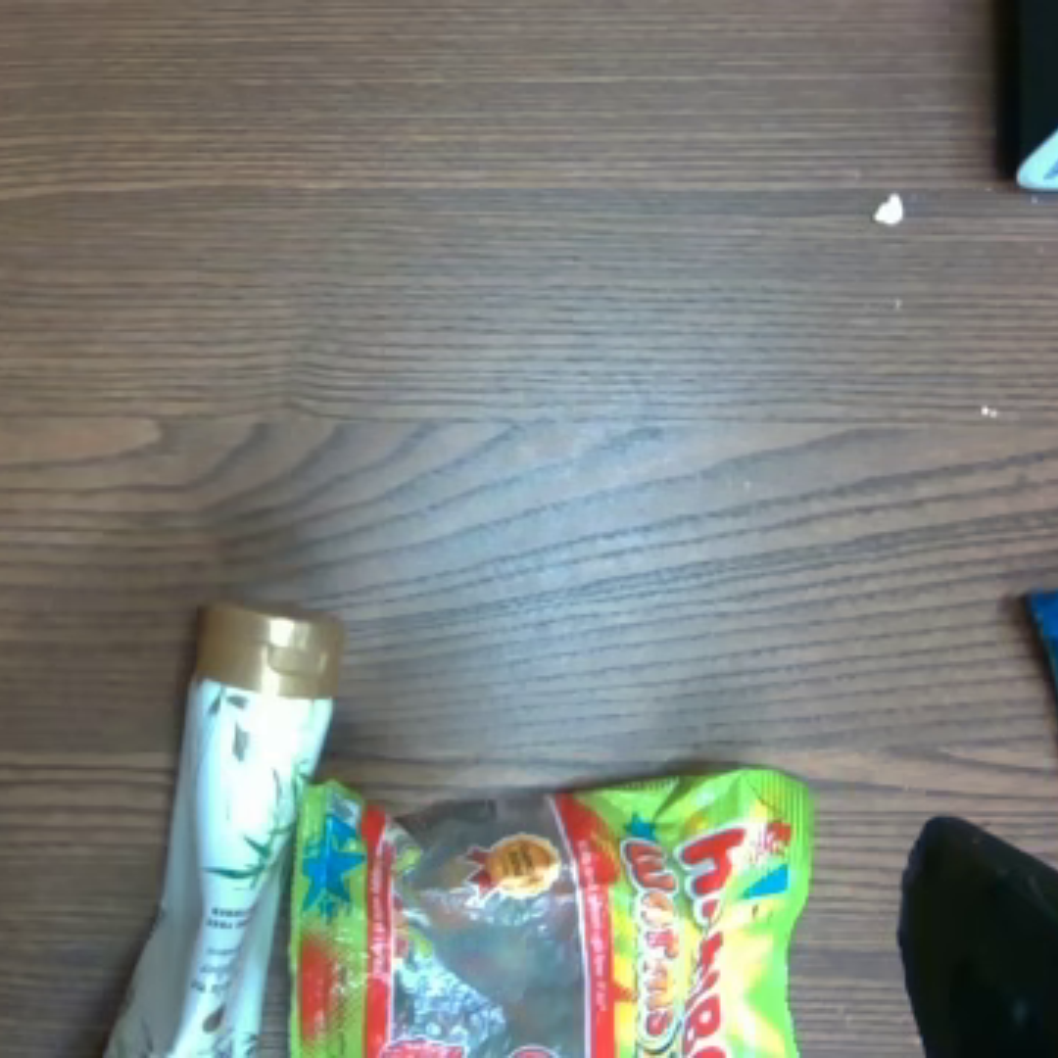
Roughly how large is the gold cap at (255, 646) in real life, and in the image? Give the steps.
Actual size: about 4.5 cm
Endpoints: (201, 639), (338, 658)
Apparent size = sqrt((338 - 201)^2 + (658 - 639)^2) = 138 px
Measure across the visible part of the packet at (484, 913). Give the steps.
Actual size: about 17.2 cm
Endpoints: (292, 913), (797, 913)
Apparent size = 797 - 292 = 505 px
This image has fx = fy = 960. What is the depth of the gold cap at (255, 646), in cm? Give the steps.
Depth = focal length * actual size / apparent size = 960 * 4.5 / 138 = 31.3 cm
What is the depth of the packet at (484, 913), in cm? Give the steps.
Depth = focal length * actual size / apparent size = 960 * 17.2 / 505 = 32.7 cm
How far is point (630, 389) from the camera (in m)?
0.358
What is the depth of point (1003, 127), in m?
0.366
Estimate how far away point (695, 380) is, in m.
0.359
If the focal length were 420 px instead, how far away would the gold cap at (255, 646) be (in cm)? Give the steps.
Depth = focal length * actual size / apparent size = 420 * 4.5 / 138 = 13.7 cm
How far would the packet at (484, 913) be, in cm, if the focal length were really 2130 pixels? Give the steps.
Depth = focal length * actual size / apparent size = 2130 * 17.2 / 505 = 72.5 cm
